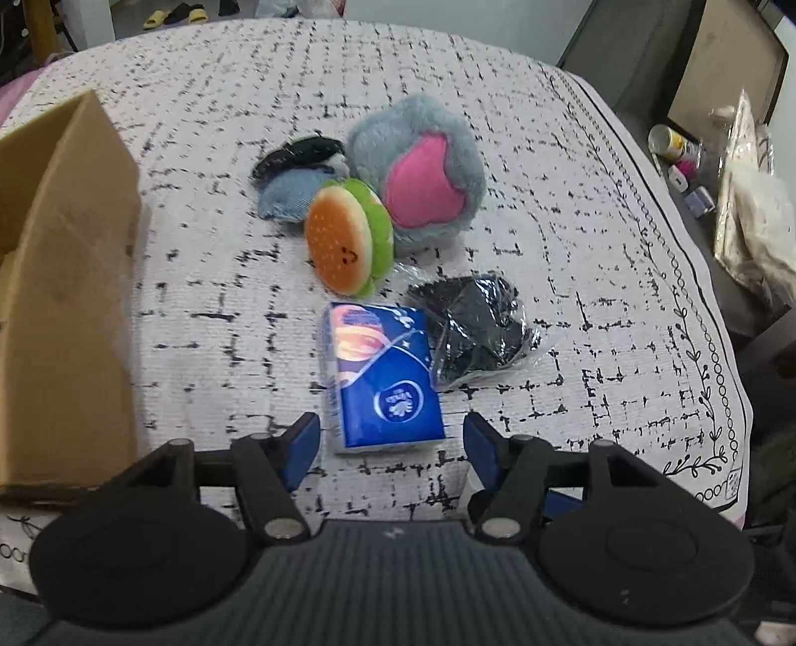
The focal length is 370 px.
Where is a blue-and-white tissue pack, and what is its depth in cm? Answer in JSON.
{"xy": [377, 355], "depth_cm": 16.9}
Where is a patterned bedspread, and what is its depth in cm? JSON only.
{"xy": [578, 220], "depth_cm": 29.2}
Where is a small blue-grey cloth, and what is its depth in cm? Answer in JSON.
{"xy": [286, 198], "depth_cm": 21.1}
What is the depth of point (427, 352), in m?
0.18
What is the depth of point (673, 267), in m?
0.29
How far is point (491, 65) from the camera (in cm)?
38.6
